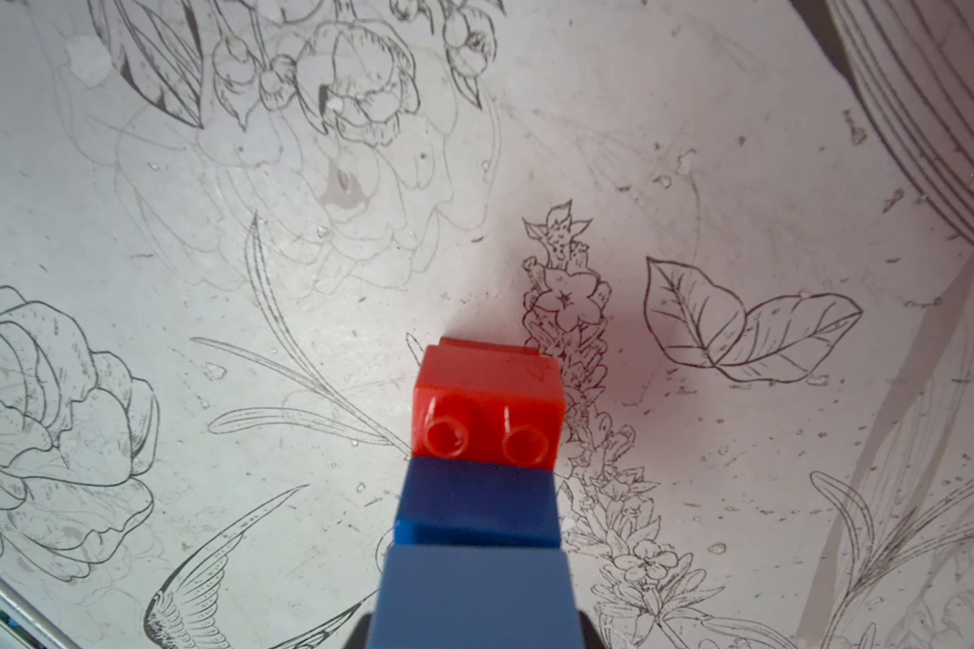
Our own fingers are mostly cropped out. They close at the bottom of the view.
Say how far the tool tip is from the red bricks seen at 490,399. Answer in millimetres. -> Close to 44 millimetres.
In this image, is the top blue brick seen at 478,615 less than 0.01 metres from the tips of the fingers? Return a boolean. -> false
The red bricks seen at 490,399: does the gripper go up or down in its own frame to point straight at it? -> You'd move up.
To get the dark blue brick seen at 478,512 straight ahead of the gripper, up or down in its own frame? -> It's up in the gripper's frame.
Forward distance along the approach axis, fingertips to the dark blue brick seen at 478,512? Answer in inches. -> Roughly 0.4 inches ahead of the tips.
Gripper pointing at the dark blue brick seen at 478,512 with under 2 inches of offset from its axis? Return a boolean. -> true
